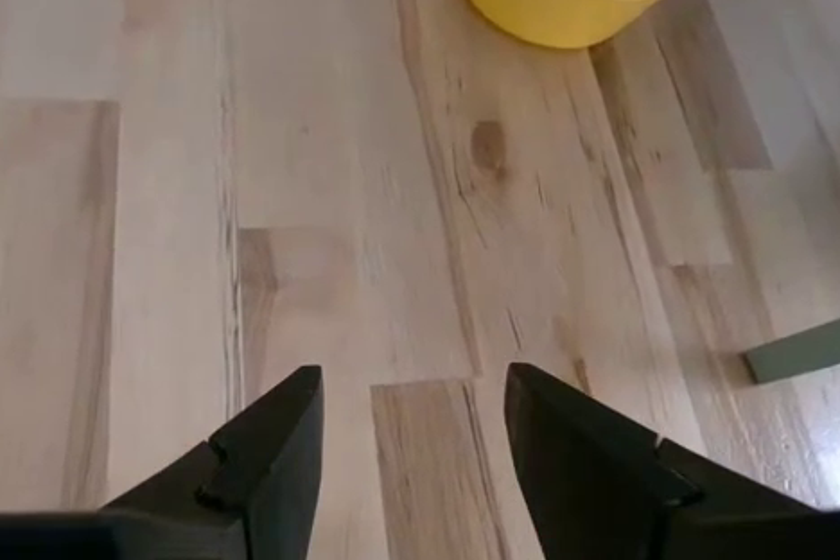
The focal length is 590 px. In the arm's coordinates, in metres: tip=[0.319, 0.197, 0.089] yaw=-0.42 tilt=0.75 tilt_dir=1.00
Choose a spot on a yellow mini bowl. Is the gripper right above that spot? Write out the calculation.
Yellow mini bowl: pixel (560, 6)
Spot straight below the gripper: (357, 451)
Gap right in the image ≈ 0.083 m
Gap up in the image ≈ 0.187 m
Image right, in the arm's axes = (cos(yaw), sin(yaw)) = (cos(-0.42), sin(-0.42)) = (0.913, -0.408)
Image up, in the arm's axes = (-sin(yaw), cos(yaw)) = (0.408, 0.913)
Move = gap right × image right + gap up × image up = 0.083 × (0.913, -0.408) + 0.187 × (0.408, 0.913) = (0.152, 0.137) m
New position = tip + move = (0.319, 0.197) + (0.152, 0.137) = (0.471, 0.334) m
Distance to move = √(0.152² + 0.137²) = 0.205 m
Lined up (within 0.02 m)? 0.205 ≥ 0.02, so no
